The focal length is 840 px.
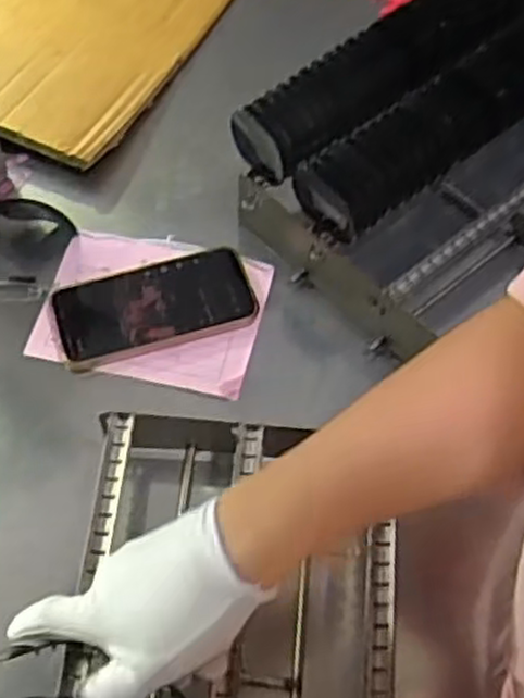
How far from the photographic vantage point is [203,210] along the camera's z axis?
73.4 cm

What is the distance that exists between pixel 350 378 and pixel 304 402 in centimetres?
4.5

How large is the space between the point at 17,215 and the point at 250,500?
38.8 cm

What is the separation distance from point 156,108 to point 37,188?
144 millimetres

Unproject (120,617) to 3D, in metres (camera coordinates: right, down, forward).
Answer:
(-0.071, 0.135, 0.414)

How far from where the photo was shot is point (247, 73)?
87.2 centimetres

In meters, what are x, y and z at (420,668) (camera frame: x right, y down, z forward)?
(0.120, 0.245, 0.657)

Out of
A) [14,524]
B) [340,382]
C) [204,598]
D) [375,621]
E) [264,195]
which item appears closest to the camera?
[204,598]

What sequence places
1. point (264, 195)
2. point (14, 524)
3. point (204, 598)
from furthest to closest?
point (264, 195) → point (14, 524) → point (204, 598)

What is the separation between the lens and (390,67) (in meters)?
0.680

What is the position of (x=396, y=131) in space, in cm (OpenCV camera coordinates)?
(9.8, -16.1, 63.7)

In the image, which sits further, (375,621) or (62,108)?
(62,108)

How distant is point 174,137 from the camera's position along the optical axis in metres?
0.795

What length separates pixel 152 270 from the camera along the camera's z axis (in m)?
0.682

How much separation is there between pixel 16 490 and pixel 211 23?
1.722 ft

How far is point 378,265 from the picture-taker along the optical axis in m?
0.763

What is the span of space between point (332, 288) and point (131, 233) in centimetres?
18.2

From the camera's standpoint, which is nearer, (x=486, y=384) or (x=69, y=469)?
(x=486, y=384)

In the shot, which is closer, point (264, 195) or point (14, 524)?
point (14, 524)

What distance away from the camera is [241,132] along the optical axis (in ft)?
2.133

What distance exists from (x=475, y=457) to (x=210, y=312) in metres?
0.291

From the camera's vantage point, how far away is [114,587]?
42.6 cm

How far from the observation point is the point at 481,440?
42.6 cm
